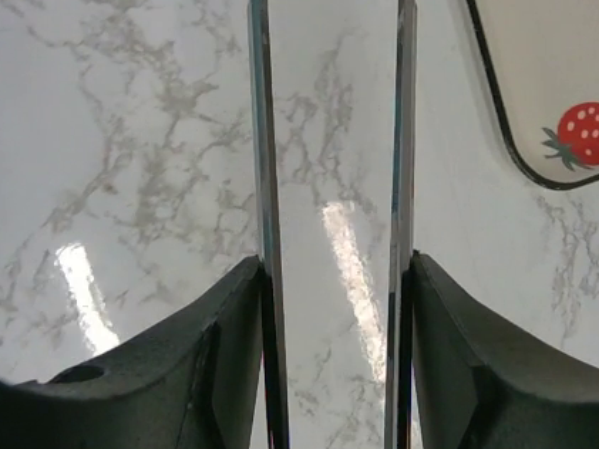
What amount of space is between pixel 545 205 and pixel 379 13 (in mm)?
172

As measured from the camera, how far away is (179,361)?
0.268 feet

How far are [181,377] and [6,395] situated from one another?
0.117ft

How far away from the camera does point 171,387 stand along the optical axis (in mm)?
73

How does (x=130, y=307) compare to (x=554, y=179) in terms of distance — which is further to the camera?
(x=554, y=179)

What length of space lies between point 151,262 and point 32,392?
288 mm

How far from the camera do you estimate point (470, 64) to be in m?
0.36

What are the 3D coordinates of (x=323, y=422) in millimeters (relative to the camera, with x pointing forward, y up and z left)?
(350, -122, -16)

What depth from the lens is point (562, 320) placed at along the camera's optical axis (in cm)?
38.1

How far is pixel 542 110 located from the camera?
0.36 metres

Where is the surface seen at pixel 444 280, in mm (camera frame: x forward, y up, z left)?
(121, -12, -32)

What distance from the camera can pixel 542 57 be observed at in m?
0.36

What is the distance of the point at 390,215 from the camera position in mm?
351

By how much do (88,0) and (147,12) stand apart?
0.03 metres

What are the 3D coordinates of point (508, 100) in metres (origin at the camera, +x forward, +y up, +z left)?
(0.359, 0.083, -0.140)

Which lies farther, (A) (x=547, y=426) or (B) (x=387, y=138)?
(B) (x=387, y=138)

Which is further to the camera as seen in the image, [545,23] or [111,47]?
[545,23]

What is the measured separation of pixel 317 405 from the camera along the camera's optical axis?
348 mm

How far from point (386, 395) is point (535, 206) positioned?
0.16m

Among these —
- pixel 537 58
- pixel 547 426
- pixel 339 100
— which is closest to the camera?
pixel 547 426

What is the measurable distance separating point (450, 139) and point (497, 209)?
5.8 cm

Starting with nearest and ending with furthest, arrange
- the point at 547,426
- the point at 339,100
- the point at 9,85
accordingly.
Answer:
the point at 547,426, the point at 9,85, the point at 339,100

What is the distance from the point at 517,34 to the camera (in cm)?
35.9
